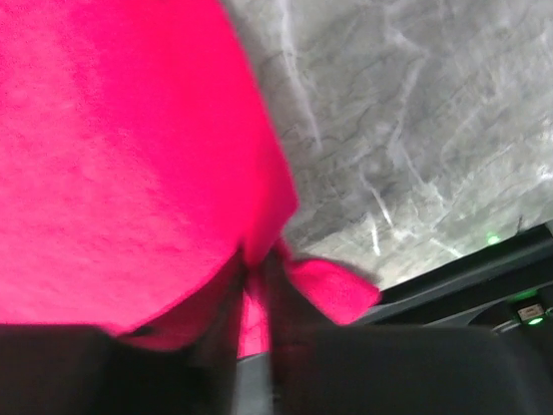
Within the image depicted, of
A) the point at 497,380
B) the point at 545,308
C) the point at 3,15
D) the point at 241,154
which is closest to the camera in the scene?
the point at 497,380

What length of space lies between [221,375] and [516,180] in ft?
0.357

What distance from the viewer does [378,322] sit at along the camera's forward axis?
183 millimetres

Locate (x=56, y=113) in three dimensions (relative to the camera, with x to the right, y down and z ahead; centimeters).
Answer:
(-6.0, -2.6, 10.5)

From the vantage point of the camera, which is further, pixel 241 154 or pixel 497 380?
pixel 241 154

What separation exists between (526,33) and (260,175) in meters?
0.076

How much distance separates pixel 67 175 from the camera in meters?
0.120

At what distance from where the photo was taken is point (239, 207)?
130mm

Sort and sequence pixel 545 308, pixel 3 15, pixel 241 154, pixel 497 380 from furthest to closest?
pixel 545 308
pixel 241 154
pixel 3 15
pixel 497 380

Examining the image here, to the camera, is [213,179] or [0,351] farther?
[213,179]

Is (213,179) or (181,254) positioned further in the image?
(181,254)

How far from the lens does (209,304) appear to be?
92 millimetres

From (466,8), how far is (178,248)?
0.114m

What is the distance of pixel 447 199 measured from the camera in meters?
0.130

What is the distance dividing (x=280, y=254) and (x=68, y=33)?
0.307ft

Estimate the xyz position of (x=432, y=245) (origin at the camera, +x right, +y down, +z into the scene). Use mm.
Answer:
(58, 14, 147)

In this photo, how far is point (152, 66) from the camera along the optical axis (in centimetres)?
9.7

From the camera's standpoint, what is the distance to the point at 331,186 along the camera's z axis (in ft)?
0.410

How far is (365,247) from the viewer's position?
0.147m

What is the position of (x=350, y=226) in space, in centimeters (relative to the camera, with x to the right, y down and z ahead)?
(2.6, 0.7, 13.8)

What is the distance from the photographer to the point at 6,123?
0.107m

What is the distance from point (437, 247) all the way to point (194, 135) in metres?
0.098

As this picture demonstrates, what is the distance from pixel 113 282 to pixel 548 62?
0.163 metres
